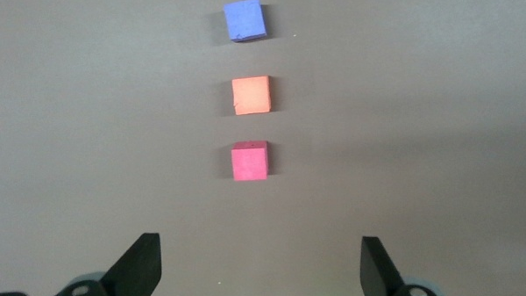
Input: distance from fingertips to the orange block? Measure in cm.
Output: My estimate: 44.2 centimeters.
